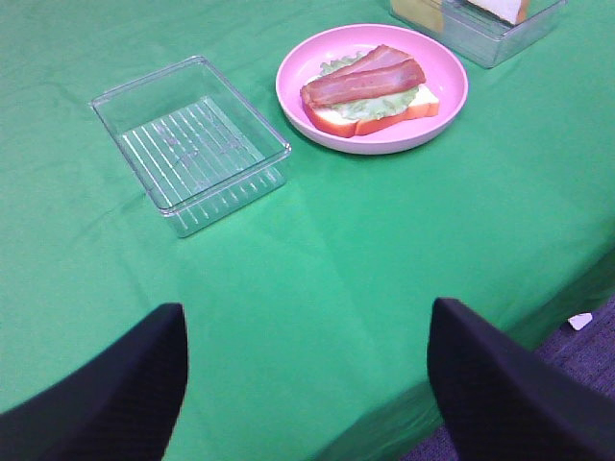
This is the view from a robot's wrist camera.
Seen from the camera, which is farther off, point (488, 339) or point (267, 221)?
Point (267, 221)

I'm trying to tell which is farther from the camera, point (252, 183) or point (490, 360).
Point (252, 183)

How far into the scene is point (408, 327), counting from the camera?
Roughly 0.380 m

